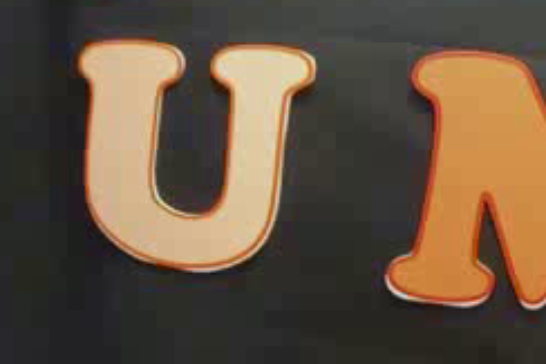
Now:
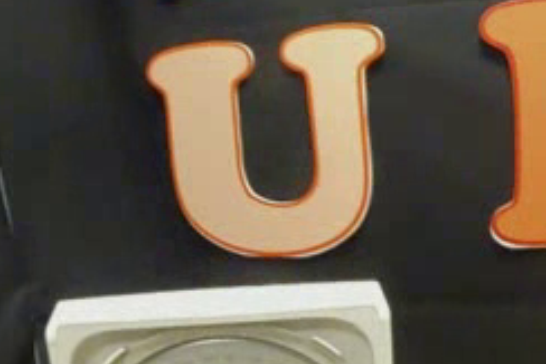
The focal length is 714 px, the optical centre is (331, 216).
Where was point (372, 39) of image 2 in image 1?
[303, 66]
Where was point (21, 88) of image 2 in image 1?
out of view
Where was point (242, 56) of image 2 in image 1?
[174, 61]
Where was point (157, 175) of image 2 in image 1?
[69, 165]
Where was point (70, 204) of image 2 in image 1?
out of view
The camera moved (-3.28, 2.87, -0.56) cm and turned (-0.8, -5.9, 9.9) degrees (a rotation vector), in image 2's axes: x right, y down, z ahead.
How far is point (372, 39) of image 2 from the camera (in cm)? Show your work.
In image 1: (303, 66)
Lens distortion: too large to triangulate
Depth ~ 82.0 cm
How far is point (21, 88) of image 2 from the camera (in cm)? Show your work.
In image 1: out of view, so can't triangulate
Depth ~ 102.3 cm
